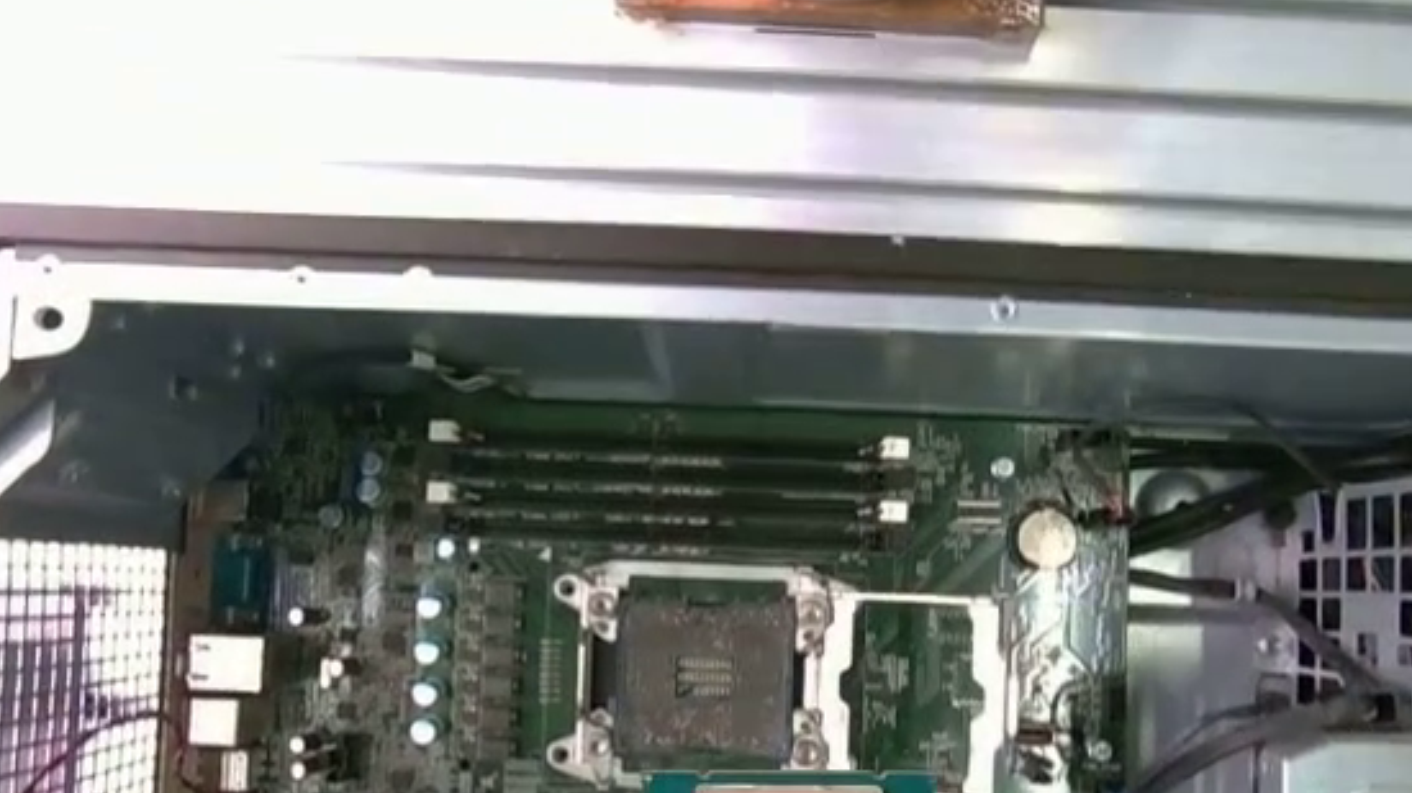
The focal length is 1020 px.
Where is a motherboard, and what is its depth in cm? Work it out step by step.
Location: (522, 606)
Endpoints: (267, 707), (1124, 687)
Span in the image = √((1124 − 267)² + (707 − 687)²) = 857 px
Physical span ≈ 28.6 cm
Distance from the camera = focal length × physical span / span in the image = 1020 × 28.6 / 857 = 34.0 cm
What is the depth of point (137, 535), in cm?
28.9
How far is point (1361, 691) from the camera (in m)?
0.285
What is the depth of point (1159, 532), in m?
0.357
